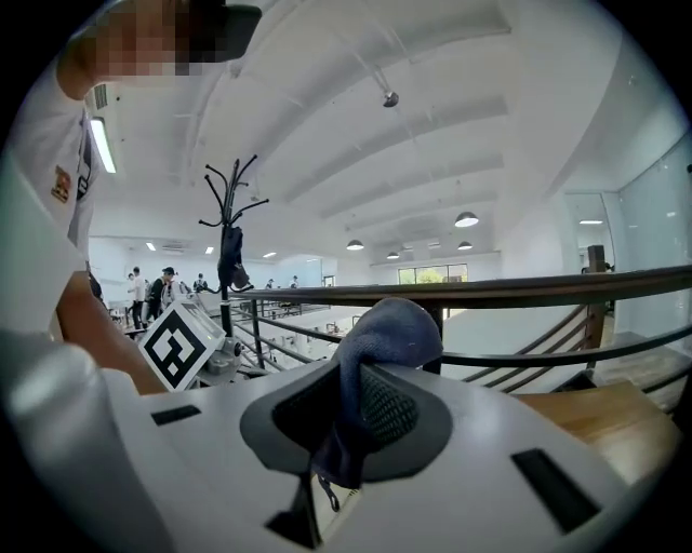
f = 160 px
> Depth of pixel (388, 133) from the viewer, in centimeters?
It's 274.9cm away.
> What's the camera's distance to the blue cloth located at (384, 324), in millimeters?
I'd estimate 110mm.
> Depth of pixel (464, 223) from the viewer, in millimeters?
Estimated at 3712mm.
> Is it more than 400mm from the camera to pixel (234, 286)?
yep
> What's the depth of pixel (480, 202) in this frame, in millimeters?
Looks like 4280mm.
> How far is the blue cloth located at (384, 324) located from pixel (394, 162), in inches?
About 184.8in apart.
